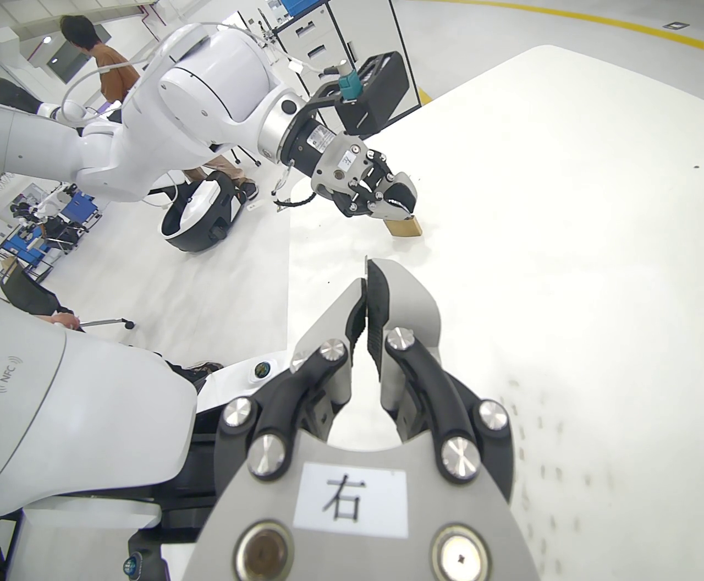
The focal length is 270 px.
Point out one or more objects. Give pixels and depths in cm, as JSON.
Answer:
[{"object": "brass lock", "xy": [405, 228], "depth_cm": 34.2}]

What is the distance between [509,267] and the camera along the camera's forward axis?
10.45 inches

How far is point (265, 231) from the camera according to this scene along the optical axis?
175.9 centimetres

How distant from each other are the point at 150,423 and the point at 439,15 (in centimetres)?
468.7

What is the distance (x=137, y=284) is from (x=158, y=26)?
4614mm

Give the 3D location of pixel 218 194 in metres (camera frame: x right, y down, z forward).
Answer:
(-1.023, -0.580, 1.806)

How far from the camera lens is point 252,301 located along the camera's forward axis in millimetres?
1415

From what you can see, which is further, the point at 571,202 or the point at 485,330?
the point at 571,202

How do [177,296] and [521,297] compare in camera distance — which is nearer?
[521,297]

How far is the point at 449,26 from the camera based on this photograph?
278.9cm

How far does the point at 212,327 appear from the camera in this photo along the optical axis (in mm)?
1449

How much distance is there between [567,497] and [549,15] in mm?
3470

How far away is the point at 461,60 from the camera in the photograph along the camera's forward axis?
219.4cm

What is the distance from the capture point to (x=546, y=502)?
0.525 feet

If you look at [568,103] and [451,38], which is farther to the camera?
[451,38]

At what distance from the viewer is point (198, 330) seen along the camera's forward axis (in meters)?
1.488

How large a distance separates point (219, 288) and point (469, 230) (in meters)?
1.670

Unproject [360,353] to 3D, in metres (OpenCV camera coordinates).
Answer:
(-0.002, 0.084, 0.289)
